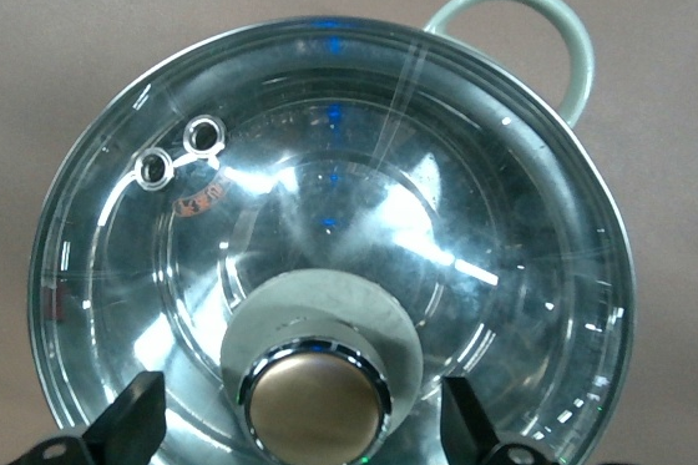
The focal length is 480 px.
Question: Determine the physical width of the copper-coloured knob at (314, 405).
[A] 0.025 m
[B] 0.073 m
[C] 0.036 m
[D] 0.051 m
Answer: C

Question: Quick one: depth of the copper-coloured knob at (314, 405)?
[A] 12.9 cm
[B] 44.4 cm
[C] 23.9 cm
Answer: A

